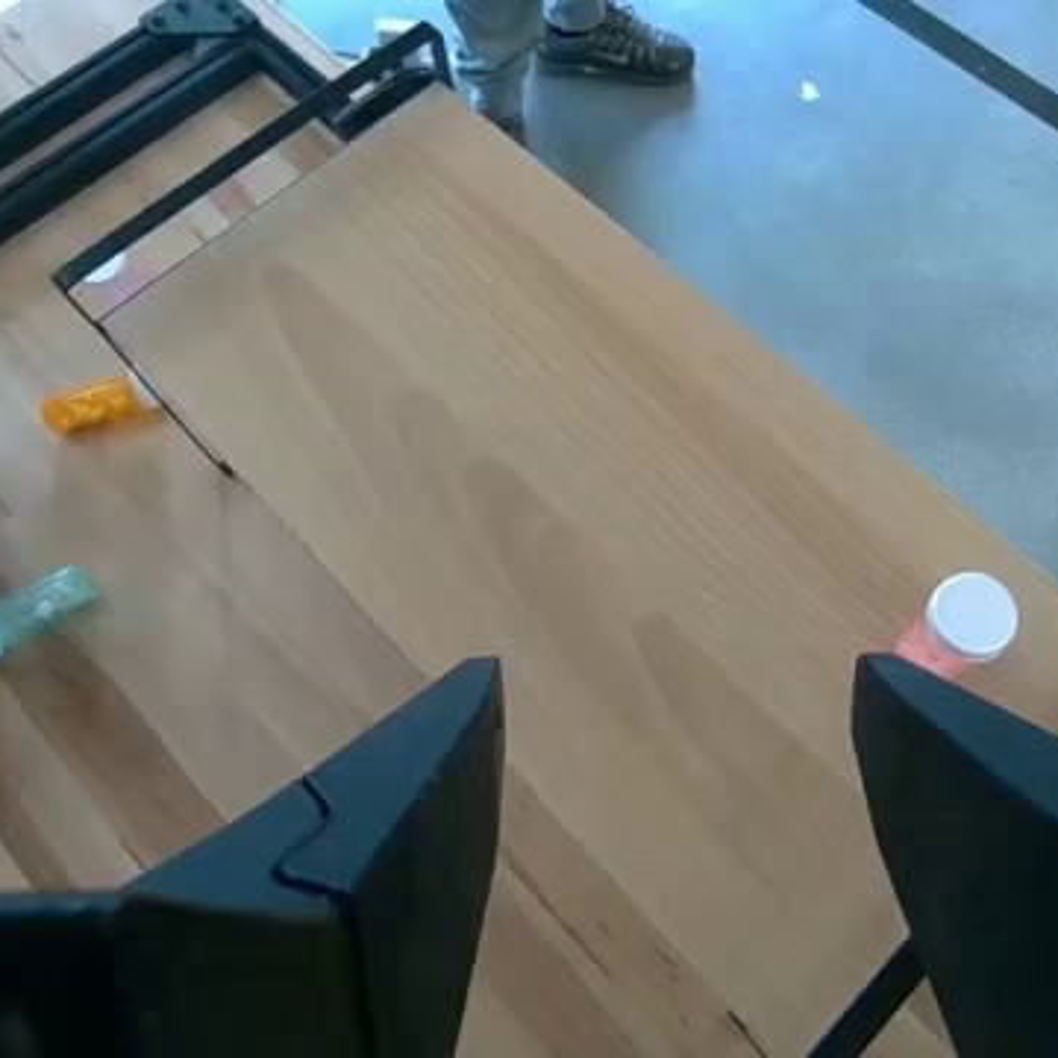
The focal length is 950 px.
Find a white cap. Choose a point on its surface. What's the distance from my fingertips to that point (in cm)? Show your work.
Where the fingertips would meet: at (696, 691), depth ≈ 10.9 cm
White cap: at (974, 606), depth ≈ 29.3 cm
Forward = object depth − fingertip depth = 29.3 − 10.9 = 18.4 cm
Right of the fingertips ≈ 10.4 cm
Down from the fingertips ≈ 0.6 cm
Distance = √(forward² + right² + down²) = √(18.4² + 10.4² + 0.6²) = 21.1 cm
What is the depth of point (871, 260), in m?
1.615
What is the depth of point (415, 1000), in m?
0.070
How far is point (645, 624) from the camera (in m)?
0.356
